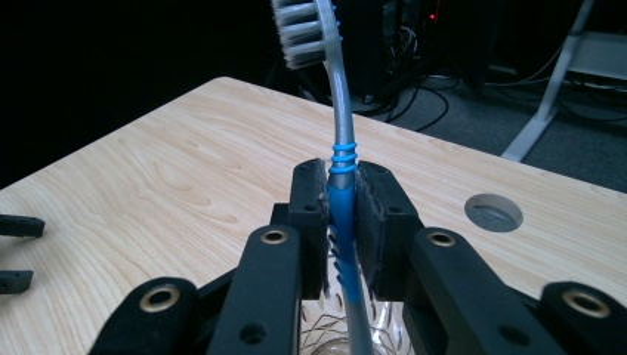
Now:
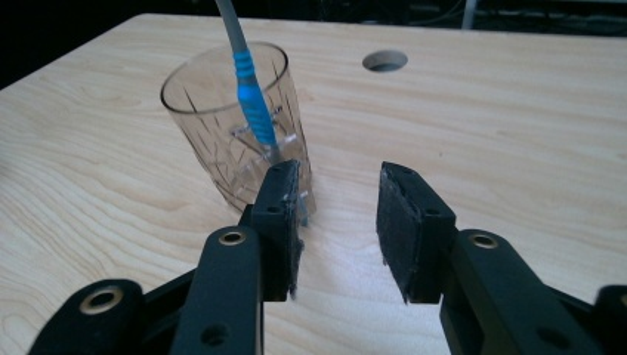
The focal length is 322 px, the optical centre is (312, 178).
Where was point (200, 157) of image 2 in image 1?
out of view
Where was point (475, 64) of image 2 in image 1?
[619, 248]
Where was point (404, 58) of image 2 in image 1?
[515, 210]
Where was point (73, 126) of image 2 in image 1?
[139, 218]
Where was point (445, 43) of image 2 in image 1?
[571, 200]
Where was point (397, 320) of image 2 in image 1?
out of view
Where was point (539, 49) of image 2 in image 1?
out of view
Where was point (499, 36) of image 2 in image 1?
out of view
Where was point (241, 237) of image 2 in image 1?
on the gripper
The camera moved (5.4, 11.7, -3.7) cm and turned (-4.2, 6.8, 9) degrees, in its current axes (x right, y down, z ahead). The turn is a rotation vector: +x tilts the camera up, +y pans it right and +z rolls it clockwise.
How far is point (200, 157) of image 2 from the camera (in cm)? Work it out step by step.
Match in image 1: out of view, so can't triangulate
Estimated depth ≈ 19.9 cm
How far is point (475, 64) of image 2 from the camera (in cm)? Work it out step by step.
Match in image 1: (619, 248)
Lens distortion: small
With the camera's turn undone = (619, 248) rotated by (4.2, -6.8, -9) degrees = (556, 177)
Shift in y = 177 - 64 = 113 px
Pixels from centre = 177 - 178 = -1 px
Depth = (focal length × move down - pixels from centre × move ahead) / shift = (322 × 11.7 - (-1) × (-3.7)) / 113 = (3767.4 - 3.7) / 113 = 3763.7 / 113 = 33.3 cm
